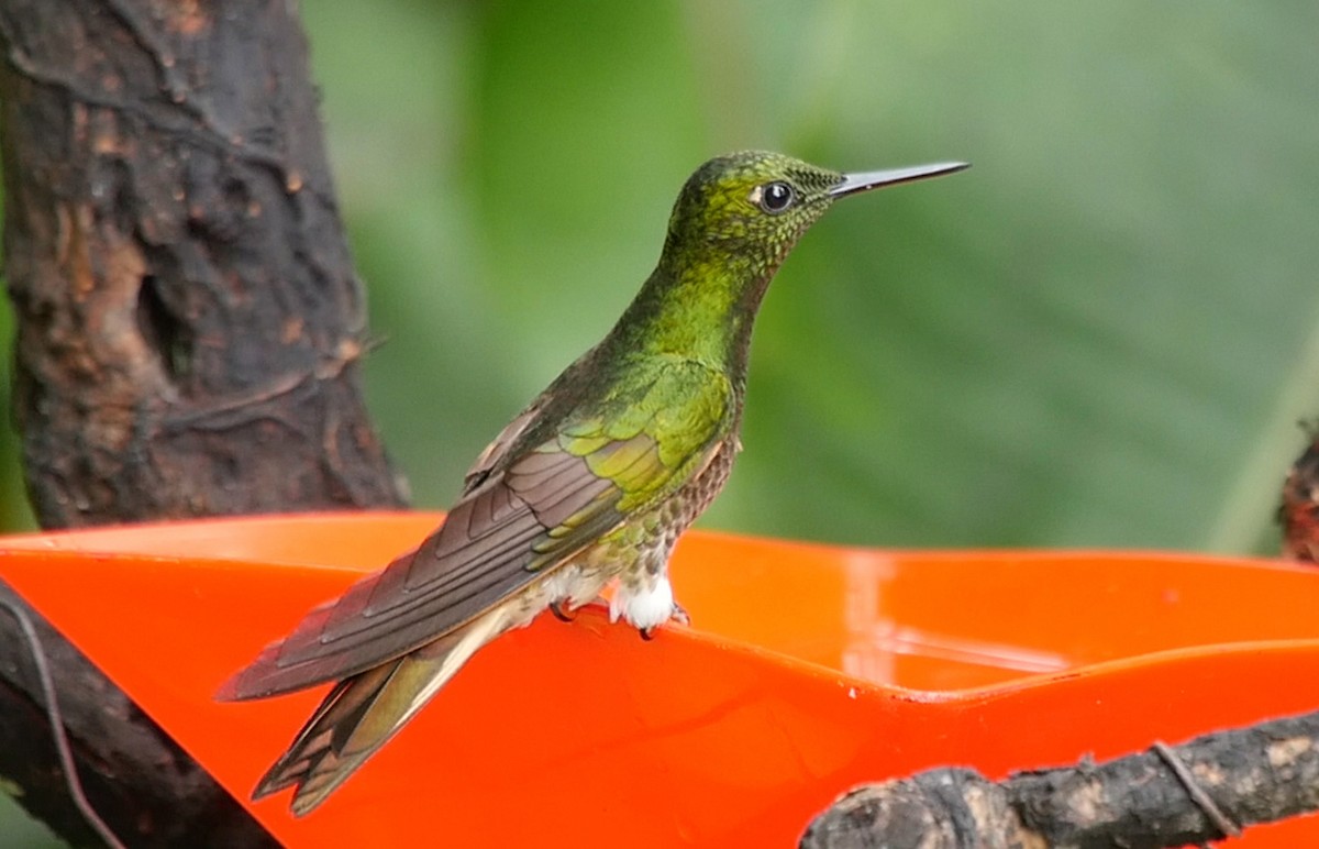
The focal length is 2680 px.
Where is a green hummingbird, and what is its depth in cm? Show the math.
Location: (565, 478)
Edge pixels: (264, 795), (918, 166)
Apparent size = sqrt((918 - 264)^2 + (795 - 166)^2) = 907 px
Real size: about 10.3 cm
Depth = focal length * real size / apparent size = 2680 * 10.3 / 907 = 30.4 cm
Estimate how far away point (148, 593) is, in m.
0.265
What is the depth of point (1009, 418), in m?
0.415
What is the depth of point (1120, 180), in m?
0.408
